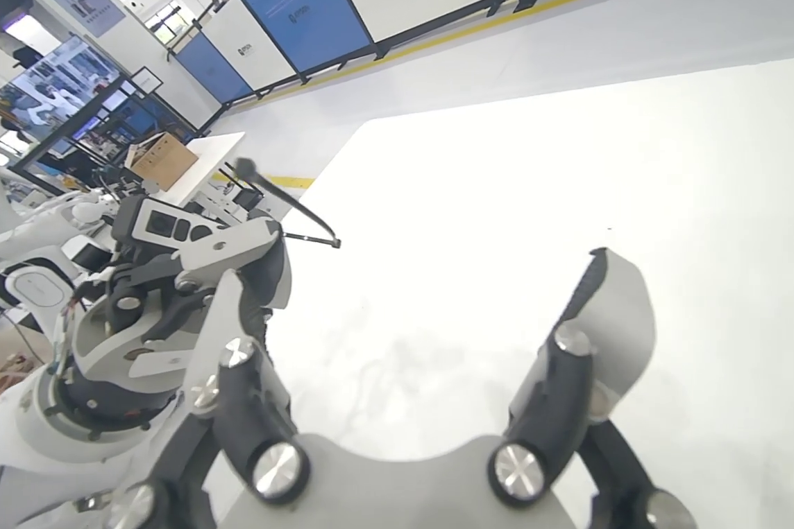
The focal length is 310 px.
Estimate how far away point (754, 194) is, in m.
0.247
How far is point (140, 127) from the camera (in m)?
3.378
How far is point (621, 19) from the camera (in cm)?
153.5
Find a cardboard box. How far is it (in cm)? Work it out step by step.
Pixel: (162, 158)
Edges: (142, 177), (176, 138)
Apparent size = √((176 - 142)² + (177 - 138)²) = 52 px
Real size ≈ 22.4 cm
Depth = focal length · real size / apparent size = 310 · 22.4 / 52 = 133.5 cm
